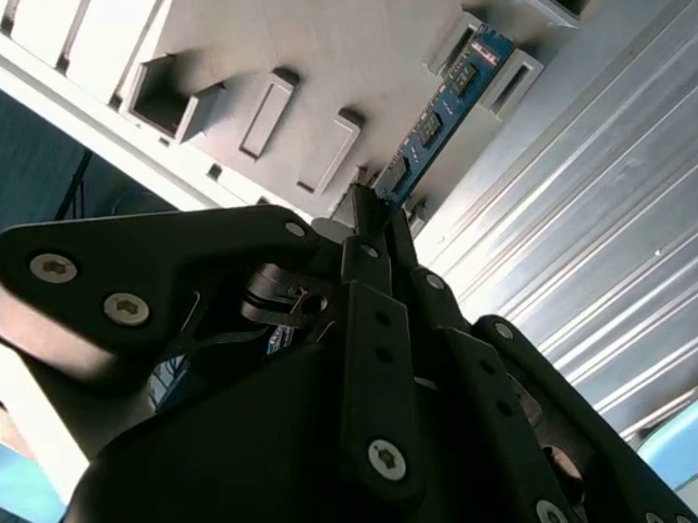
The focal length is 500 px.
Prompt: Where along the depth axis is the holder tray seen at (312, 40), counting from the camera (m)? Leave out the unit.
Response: 0.291

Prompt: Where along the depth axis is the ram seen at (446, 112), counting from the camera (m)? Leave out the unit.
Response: 0.150

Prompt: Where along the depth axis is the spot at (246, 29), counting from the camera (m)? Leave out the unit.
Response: 0.291

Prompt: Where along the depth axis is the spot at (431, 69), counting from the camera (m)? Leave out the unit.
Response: 0.292

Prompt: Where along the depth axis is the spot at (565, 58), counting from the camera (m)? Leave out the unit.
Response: 0.287

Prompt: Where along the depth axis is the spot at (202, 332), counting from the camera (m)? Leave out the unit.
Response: 0.105

